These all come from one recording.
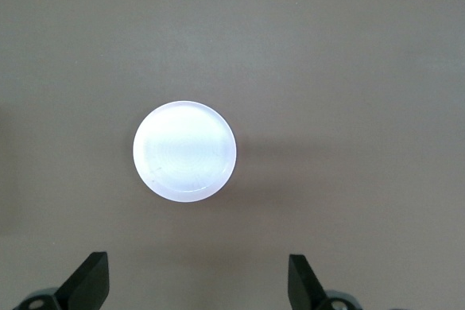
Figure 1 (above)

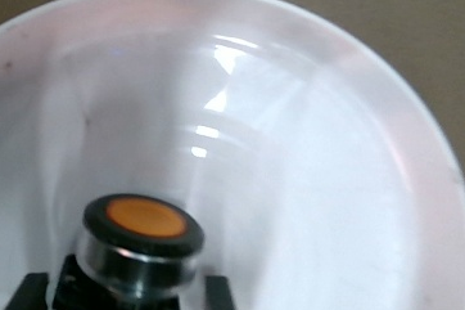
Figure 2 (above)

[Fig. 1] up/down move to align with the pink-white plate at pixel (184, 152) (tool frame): Up by 0.009 m.
